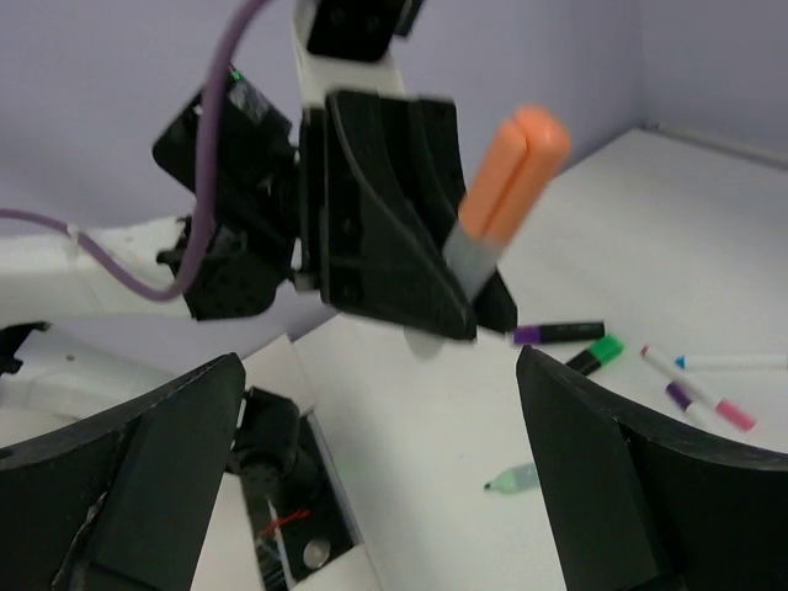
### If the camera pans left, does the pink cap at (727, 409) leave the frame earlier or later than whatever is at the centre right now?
Earlier.

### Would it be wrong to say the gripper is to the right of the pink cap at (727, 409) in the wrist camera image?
Yes.

